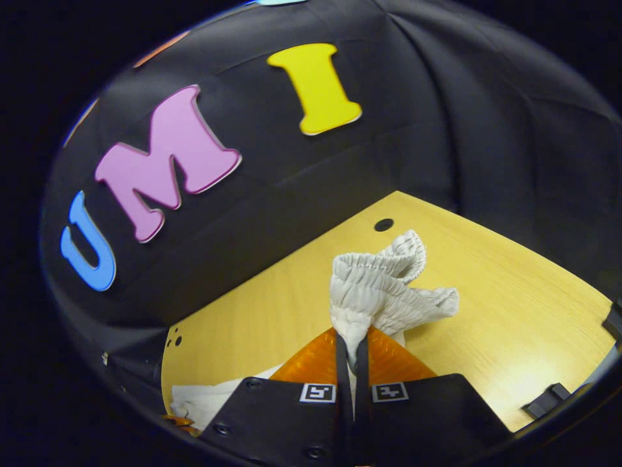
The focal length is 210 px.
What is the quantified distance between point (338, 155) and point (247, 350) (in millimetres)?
597

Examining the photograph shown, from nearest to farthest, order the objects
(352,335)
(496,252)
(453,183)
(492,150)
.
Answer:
(352,335) → (496,252) → (492,150) → (453,183)

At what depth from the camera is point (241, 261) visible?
2.048 feet

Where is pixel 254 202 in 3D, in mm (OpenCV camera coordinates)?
(-147, -90, 516)

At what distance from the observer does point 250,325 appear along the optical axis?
49.5 centimetres

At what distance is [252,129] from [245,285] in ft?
1.77

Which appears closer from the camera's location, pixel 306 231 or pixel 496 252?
pixel 496 252

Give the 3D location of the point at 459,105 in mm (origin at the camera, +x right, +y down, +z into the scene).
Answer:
(423, -460, 397)

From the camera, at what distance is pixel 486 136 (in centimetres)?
39.4

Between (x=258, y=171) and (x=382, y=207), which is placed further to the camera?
(x=382, y=207)

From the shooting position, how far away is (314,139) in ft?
1.49

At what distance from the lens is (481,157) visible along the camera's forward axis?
1.483 feet

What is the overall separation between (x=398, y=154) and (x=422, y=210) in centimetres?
20.2

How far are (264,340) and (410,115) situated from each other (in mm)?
768

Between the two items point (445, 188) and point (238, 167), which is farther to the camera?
point (445, 188)

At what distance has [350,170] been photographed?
1.748 feet

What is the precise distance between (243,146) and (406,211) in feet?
1.55

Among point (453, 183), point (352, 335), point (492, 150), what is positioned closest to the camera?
point (352, 335)

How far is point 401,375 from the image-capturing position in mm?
68

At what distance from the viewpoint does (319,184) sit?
0.54m

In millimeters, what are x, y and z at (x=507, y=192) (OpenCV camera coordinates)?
(622, -161, 436)

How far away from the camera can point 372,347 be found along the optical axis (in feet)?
0.33

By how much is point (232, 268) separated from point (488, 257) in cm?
67.9
